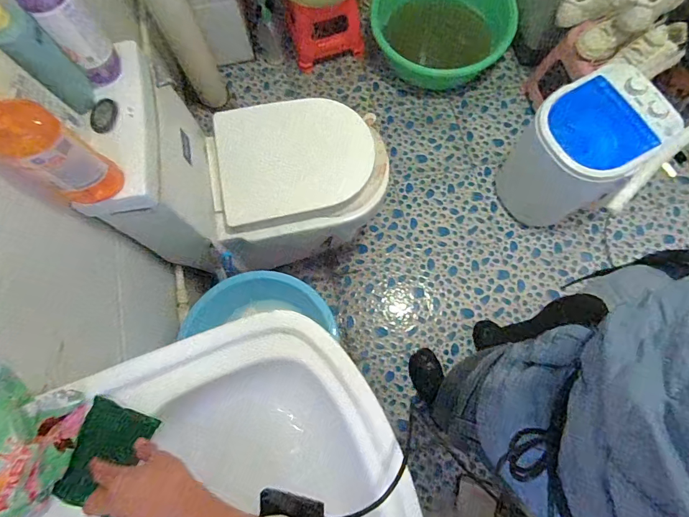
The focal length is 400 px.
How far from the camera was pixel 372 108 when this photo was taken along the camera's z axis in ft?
5.51

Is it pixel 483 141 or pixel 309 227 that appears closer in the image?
pixel 309 227

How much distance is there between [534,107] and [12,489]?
1909mm

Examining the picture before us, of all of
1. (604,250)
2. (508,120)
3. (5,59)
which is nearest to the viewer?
(5,59)

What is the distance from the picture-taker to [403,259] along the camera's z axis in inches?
58.33

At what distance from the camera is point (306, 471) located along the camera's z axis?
551mm

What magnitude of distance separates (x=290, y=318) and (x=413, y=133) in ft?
4.25

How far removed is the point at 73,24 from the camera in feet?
2.10

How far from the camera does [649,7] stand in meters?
1.19

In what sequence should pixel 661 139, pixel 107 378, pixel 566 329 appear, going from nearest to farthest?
pixel 566 329 → pixel 107 378 → pixel 661 139

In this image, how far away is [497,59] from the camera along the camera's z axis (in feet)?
5.64

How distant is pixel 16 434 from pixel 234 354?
0.23 m

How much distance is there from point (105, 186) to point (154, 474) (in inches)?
19.45

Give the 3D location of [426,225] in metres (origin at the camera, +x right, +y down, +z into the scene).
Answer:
(0.312, -0.127, 1.509)

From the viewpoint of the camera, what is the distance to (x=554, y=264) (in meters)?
1.47

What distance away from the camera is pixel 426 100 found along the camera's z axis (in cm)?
168.4

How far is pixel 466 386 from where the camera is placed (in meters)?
1.33

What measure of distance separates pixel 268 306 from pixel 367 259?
0.49 m

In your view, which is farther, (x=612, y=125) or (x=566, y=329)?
(x=612, y=125)

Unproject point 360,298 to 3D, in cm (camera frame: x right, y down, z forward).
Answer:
(6.0, 14.6, 143.7)

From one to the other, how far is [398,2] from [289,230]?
1154 mm

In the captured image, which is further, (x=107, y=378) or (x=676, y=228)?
(x=676, y=228)

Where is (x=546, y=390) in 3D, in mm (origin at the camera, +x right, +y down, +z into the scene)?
(197, 128, 384)
